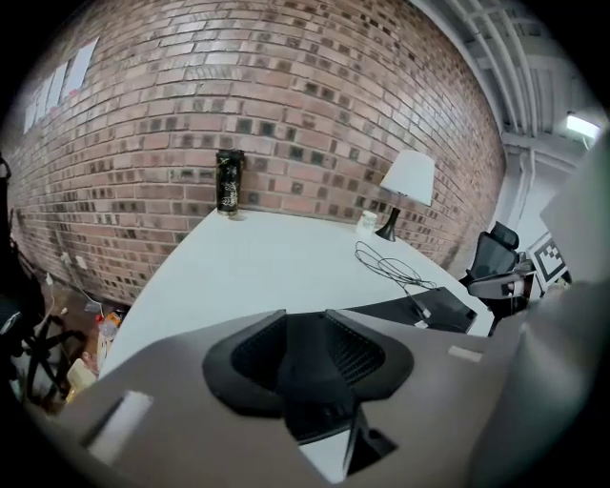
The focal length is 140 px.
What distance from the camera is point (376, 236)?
556mm

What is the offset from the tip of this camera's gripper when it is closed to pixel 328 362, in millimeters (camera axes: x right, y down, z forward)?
(15, 60, 1)

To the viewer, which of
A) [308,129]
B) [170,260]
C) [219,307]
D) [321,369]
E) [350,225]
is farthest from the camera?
[350,225]

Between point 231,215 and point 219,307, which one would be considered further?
point 231,215

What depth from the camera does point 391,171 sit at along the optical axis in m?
0.47

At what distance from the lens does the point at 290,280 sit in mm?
229

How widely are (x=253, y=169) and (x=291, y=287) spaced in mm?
418

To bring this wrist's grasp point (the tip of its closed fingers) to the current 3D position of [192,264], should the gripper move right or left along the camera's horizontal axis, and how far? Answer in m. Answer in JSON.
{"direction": "left", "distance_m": 0.194}

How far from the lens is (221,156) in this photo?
32.7 cm

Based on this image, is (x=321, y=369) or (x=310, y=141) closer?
(x=321, y=369)

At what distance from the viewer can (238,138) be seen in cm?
38.2

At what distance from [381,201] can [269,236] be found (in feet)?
1.84

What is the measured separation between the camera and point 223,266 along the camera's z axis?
21.9cm

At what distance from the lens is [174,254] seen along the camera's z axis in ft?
0.68

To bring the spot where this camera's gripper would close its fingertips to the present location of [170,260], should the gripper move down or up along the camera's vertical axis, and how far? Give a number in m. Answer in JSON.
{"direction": "up", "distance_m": 0.022}

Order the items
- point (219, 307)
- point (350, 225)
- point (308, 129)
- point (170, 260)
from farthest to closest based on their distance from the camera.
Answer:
point (350, 225) > point (308, 129) > point (170, 260) > point (219, 307)

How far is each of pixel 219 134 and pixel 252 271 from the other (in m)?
0.46

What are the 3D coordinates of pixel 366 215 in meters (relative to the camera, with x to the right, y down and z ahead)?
(0.229, -0.097, 0.497)

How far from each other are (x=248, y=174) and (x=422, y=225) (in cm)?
103.0

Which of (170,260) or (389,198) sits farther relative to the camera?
(389,198)

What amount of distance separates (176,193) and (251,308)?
52.2 cm

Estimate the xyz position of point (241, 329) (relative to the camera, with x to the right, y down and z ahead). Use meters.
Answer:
(-0.038, 0.053, 0.076)

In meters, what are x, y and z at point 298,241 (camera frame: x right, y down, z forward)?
(-0.013, -0.002, 0.364)

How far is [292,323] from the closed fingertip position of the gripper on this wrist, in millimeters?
54

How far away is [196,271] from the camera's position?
0.19 meters

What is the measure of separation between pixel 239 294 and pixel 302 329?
97mm

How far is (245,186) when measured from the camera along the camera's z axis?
461mm
